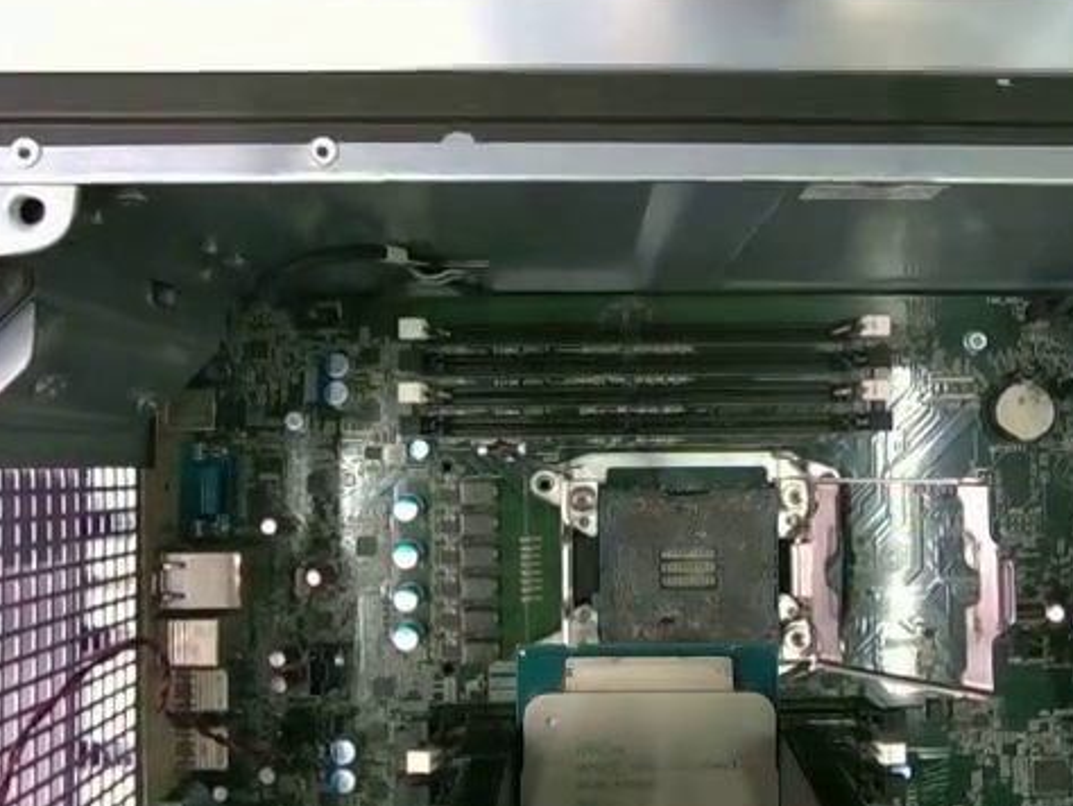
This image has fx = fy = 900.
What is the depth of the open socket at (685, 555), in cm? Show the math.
Physical size ≈ 9.0 cm
Edge pixels: (564, 555), (838, 555)
Size in pixels = 838 − 564 = 274 px
Depth = focal length × physical size / size in pixels = 900 × 9.0 / 274 = 29.6 cm
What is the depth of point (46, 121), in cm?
14.9
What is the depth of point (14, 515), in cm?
19.1
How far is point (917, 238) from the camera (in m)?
0.233
